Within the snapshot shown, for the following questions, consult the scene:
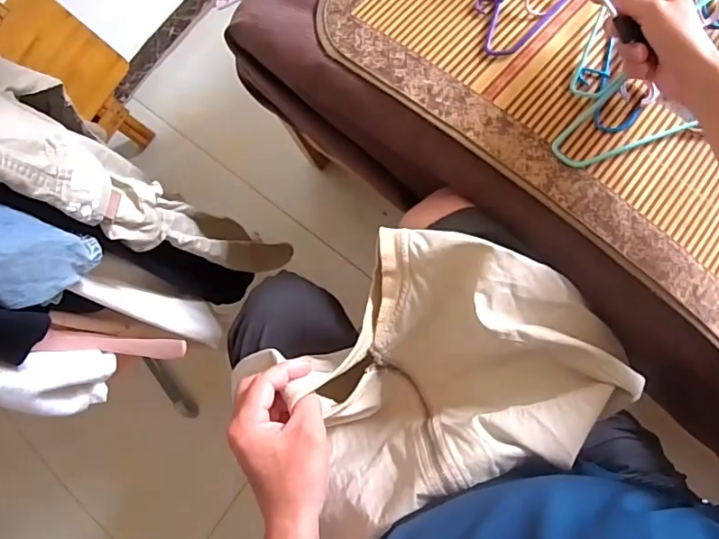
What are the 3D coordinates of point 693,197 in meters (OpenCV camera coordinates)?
(0.310, -0.077, 0.452)

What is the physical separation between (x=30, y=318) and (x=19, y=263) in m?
0.058

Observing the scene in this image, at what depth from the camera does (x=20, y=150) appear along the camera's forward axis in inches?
14.85

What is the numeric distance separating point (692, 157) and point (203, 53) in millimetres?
1047

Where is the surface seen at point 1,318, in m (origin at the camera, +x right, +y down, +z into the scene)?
(-0.303, 0.030, 0.395)

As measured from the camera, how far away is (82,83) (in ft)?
3.014

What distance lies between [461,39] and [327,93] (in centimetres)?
14.6

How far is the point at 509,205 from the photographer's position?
0.513 metres

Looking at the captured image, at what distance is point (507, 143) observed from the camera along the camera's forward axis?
19.48 inches

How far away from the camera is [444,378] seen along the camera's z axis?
1.689ft

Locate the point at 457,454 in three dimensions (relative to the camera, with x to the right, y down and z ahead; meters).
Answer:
(0.077, 0.148, 0.424)

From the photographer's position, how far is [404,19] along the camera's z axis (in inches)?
21.16

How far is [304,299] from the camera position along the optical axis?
59.9 centimetres

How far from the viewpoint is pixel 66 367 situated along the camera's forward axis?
0.498 m

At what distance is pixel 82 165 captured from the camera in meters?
0.433
